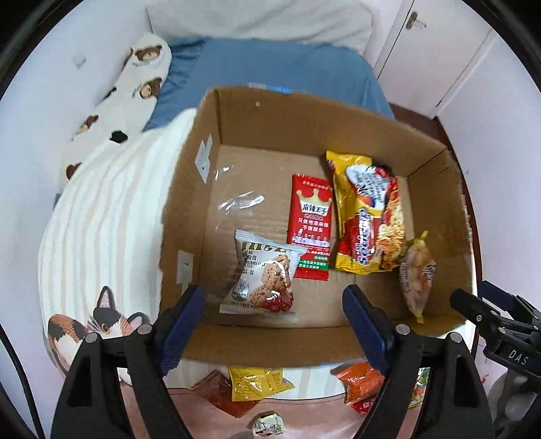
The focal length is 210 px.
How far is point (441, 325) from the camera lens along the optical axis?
169mm

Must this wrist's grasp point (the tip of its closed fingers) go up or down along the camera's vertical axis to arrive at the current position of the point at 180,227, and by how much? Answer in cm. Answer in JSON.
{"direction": "up", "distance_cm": 3.8}

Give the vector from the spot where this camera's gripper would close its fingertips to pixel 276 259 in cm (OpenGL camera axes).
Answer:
(0.2, 0.5, -8.1)

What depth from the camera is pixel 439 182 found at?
0.23 meters

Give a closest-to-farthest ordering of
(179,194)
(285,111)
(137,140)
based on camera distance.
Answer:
(179,194) < (285,111) < (137,140)

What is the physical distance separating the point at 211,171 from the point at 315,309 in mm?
214

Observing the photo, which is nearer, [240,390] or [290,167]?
[240,390]

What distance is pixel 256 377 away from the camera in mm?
205

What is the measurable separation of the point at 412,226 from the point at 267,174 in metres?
0.24

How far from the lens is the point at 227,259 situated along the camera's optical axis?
23.6 centimetres

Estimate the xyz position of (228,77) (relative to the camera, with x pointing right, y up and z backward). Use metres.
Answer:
(-0.267, 0.880, -0.929)

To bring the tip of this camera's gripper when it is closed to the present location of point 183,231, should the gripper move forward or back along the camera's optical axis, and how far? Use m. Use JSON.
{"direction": "forward", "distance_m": 0.039}

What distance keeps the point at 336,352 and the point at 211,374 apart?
0.18m

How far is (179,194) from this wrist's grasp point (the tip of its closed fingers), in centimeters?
10.3

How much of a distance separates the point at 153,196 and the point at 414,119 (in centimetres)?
235.6

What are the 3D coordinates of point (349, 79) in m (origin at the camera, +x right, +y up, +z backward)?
(0.417, 0.847, -0.870)

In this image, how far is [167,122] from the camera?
74.1cm

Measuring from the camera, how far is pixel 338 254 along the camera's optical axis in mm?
242

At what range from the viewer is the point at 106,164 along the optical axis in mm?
248

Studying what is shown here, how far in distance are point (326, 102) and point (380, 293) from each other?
25.5cm

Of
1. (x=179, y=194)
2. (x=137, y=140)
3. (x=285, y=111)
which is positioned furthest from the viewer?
(x=137, y=140)

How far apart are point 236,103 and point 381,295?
307 millimetres

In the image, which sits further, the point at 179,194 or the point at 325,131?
the point at 325,131

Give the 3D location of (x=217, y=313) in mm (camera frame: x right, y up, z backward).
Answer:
(-66, -96, -220)

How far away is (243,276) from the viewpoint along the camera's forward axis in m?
0.20

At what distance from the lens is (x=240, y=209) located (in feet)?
0.82

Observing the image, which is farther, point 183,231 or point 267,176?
point 267,176
